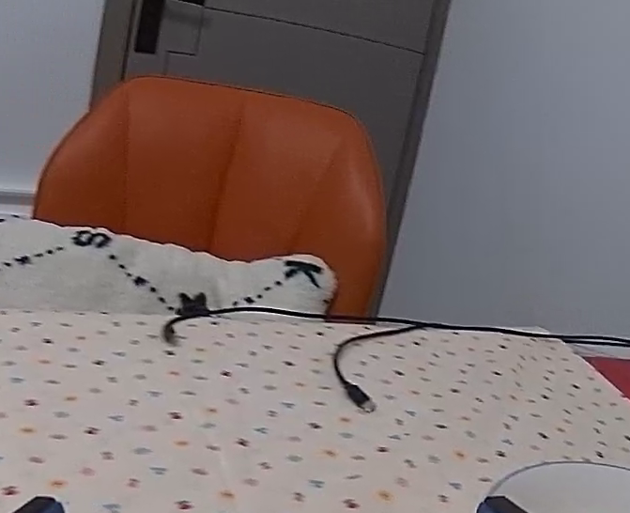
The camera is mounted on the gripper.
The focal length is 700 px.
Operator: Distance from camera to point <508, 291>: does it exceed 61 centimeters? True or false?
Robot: true
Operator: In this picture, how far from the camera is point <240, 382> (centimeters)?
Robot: 46.9 centimeters
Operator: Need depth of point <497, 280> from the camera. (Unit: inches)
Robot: 60.6 inches
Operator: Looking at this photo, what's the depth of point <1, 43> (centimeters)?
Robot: 147.3 centimeters
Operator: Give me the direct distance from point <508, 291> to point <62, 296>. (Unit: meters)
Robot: 1.011 meters
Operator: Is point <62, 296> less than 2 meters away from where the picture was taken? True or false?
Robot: true
